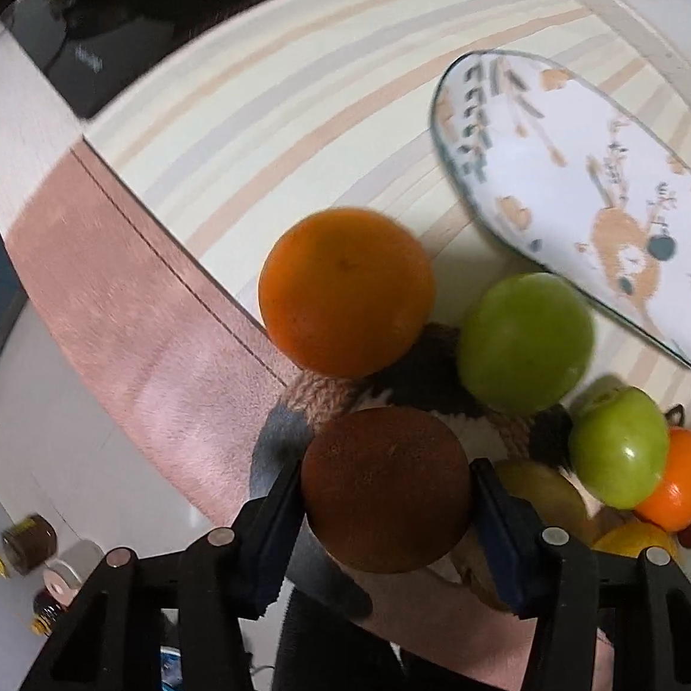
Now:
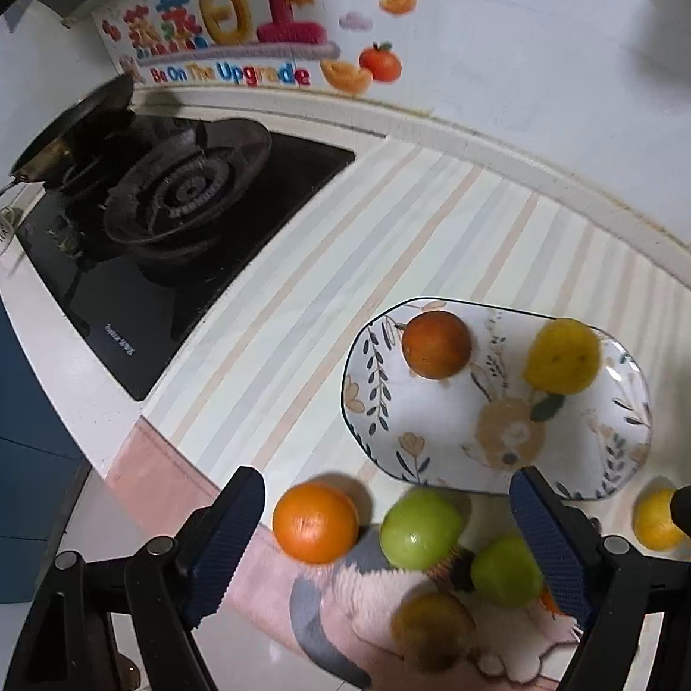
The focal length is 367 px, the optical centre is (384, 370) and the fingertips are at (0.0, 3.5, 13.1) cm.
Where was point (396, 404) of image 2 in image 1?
[496, 156]
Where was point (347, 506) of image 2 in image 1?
[421, 268]
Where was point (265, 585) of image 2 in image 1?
[212, 418]
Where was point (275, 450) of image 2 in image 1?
[291, 172]
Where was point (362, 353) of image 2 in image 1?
[462, 79]
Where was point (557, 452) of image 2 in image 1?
[667, 303]
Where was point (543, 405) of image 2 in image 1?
[659, 242]
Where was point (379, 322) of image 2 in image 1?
[490, 58]
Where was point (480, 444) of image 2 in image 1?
[596, 251]
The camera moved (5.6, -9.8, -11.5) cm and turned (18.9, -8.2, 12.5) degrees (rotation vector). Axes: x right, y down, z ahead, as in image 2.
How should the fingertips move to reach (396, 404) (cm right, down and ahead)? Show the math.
In image 1: (496, 156)
Lens distortion: too large to triangulate
Depth ≈ 30.3 cm
Right of the camera = (x - centre x) · depth / focal length = (396 - 384) · 30.3 / 367 = 1.0 cm
Down from the camera = (y - centre y) · depth / focal length = (404 - 370) · 30.3 / 367 = 2.8 cm
Offset = (right, down, depth) - fingertips = (1.0, 2.8, 30.3) - (0.0, 3.5, 13.1) = (1.0, -0.7, 17.2) cm
Between the fingers? no
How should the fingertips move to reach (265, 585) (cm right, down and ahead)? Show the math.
In image 1: (212, 418)
Lens distortion: too large to triangulate
Depth ≈ 25.8 cm
Right of the camera ≈ -10.1 cm
Down from the camera ≈ 18.1 cm
Offset = (right, down, depth) - fingertips = (-10.1, 18.1, 25.8) - (0.0, 3.5, 13.1) = (-10.1, 14.6, 12.7) cm
Between the fingers? no
